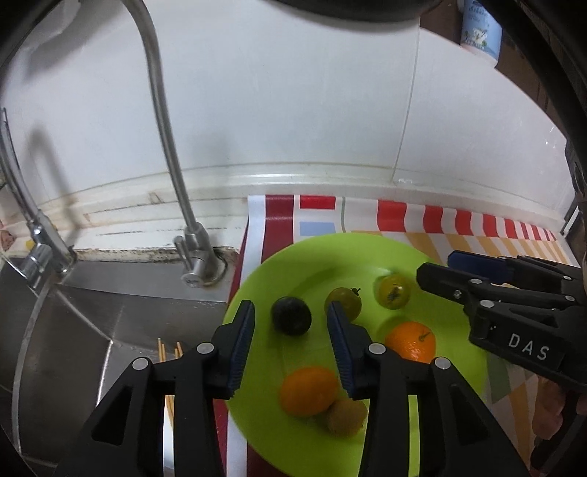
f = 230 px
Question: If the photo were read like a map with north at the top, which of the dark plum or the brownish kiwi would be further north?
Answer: the dark plum

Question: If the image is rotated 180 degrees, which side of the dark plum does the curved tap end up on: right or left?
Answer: right

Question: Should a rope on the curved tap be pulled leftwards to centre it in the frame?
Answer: no

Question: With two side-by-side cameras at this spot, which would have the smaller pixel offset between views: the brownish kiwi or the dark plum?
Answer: the dark plum

